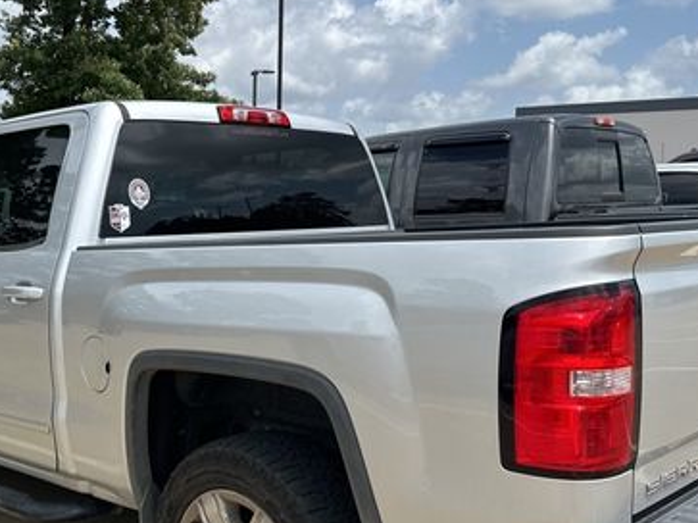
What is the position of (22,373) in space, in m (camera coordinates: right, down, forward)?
(-1.28, 0.44, 3.56)

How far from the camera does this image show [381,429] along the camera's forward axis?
2.42 meters

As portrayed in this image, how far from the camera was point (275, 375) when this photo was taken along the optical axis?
2.64 m

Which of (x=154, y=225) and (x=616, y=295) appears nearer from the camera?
(x=616, y=295)

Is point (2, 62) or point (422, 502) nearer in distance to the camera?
point (422, 502)

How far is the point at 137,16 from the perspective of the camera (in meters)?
21.5

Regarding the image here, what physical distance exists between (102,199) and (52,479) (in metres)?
1.13

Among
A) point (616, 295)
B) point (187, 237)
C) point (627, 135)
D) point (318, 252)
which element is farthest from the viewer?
point (627, 135)

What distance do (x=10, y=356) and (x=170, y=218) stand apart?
839 millimetres

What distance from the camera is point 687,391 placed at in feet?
8.03

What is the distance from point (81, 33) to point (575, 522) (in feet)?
66.5

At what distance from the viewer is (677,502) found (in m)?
2.48

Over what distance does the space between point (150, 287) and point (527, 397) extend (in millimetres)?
1406

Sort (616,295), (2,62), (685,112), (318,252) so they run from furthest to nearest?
(685,112) > (2,62) > (318,252) > (616,295)

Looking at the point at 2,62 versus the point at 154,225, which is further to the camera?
the point at 2,62

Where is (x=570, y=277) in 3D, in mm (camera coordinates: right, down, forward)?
(500, 39, 2150)

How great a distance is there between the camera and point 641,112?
26190 millimetres

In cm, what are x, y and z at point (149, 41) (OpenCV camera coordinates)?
(-469, -513, 2195)

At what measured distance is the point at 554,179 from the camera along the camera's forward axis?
236 inches

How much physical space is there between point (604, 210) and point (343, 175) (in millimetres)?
2033

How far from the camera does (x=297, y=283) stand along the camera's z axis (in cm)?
264

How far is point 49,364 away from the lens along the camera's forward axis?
342 centimetres

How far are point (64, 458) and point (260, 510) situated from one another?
1116mm
